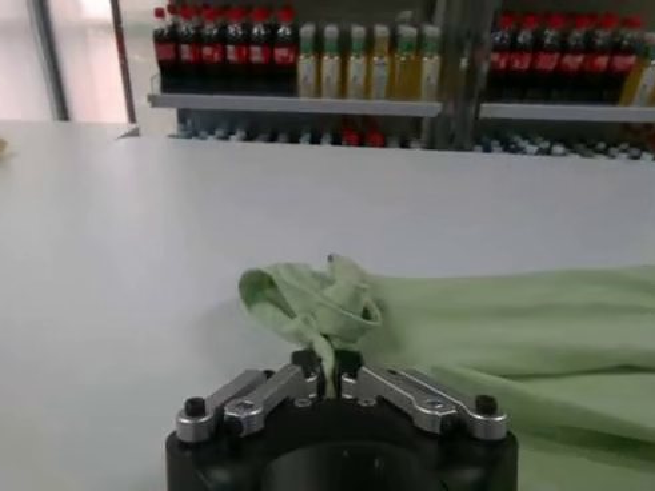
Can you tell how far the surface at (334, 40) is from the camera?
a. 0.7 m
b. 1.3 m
b. 1.3 m
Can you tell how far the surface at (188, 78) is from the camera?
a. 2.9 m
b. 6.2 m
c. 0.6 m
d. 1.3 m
d. 1.3 m
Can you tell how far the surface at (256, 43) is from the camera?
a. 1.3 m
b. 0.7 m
a. 1.3 m
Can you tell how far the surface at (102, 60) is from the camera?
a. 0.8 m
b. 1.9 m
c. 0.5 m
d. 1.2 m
b. 1.9 m
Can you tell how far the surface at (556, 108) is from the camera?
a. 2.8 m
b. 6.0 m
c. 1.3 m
c. 1.3 m
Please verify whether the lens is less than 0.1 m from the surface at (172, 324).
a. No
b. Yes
a. No
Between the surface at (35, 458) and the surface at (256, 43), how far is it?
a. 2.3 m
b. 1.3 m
b. 1.3 m
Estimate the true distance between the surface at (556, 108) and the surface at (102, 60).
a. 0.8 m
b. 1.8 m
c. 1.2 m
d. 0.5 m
b. 1.8 m
